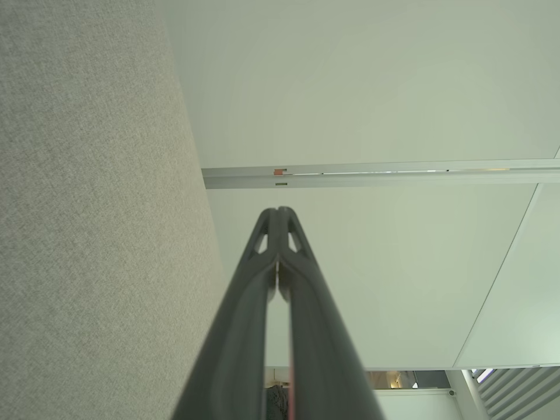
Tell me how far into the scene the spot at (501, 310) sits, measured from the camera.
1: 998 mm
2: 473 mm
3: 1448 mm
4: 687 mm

1

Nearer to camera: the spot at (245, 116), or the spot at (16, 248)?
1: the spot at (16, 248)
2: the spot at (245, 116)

1

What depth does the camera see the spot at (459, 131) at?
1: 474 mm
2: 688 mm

2

